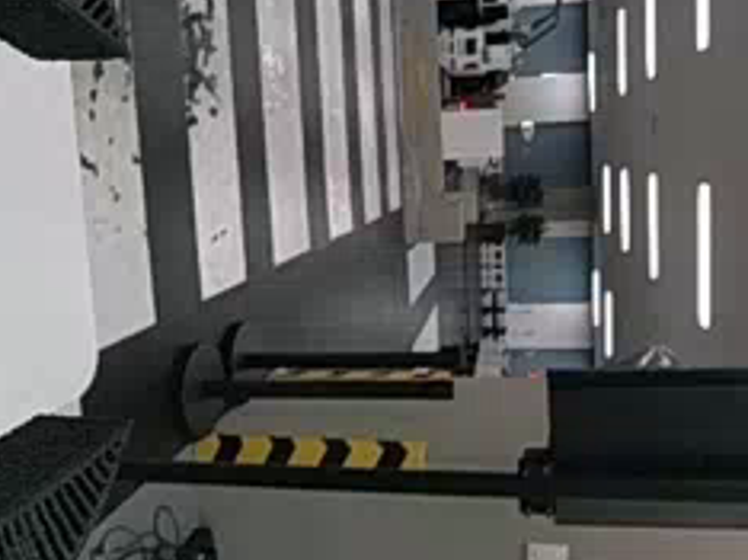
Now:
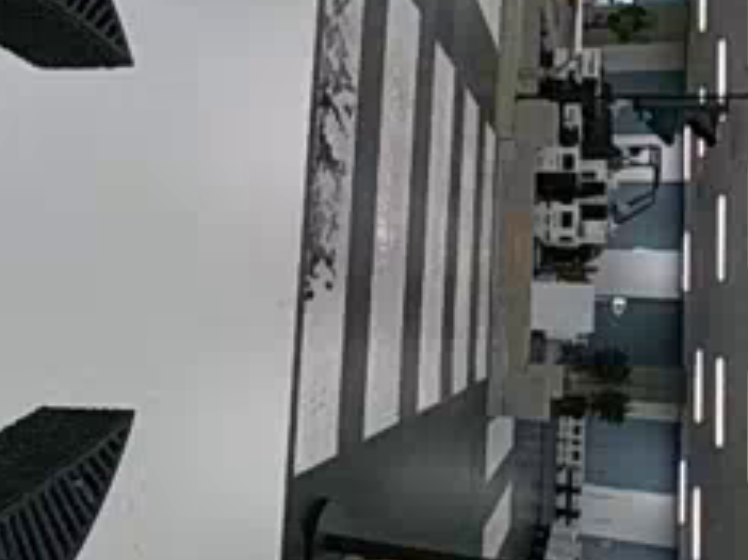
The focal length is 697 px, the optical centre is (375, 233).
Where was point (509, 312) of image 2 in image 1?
[419, 143]
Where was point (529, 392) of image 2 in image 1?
[442, 215]
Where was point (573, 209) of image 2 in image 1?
[477, 35]
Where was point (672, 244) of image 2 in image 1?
[578, 66]
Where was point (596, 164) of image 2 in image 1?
out of view
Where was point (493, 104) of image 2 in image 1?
out of view
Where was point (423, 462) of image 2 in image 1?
[342, 287]
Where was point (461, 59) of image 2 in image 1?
out of view
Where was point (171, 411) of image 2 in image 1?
out of view
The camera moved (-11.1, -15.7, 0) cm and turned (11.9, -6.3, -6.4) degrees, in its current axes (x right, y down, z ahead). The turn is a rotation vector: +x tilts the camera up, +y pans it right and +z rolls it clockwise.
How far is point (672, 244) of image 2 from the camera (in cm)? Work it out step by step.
Same point in image 1: (578, 66)
Lens distortion: small
Corrected for the turn = (578, 66) rotated by (-11.9, 6.3, 6.4) degrees = (668, 238)
Shift in y = 238 - 244 = -6 px, too small to triangulate
Depth ~ 1338.8 cm
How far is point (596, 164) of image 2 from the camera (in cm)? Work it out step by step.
Same point in image 1: out of view, so can't triangulate
Depth ~ 967.1 cm
